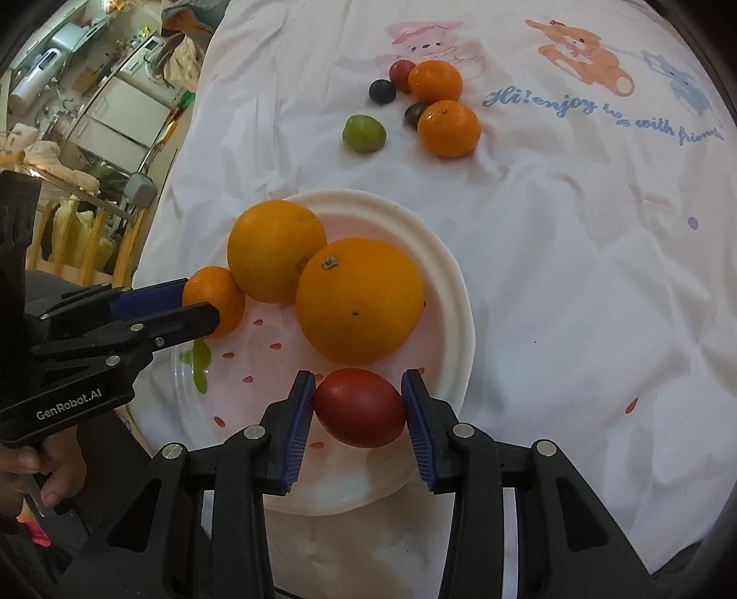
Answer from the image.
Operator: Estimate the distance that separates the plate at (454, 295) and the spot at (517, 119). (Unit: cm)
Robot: ~14.6 cm
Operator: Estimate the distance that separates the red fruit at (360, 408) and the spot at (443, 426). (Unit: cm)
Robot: ~3.2 cm
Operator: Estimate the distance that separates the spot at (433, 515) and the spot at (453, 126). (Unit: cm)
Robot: ~22.4 cm
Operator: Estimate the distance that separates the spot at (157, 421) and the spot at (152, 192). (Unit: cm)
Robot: ~183.8 cm
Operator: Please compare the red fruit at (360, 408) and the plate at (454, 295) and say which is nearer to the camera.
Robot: The red fruit
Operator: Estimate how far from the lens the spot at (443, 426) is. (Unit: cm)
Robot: ~8.3 cm
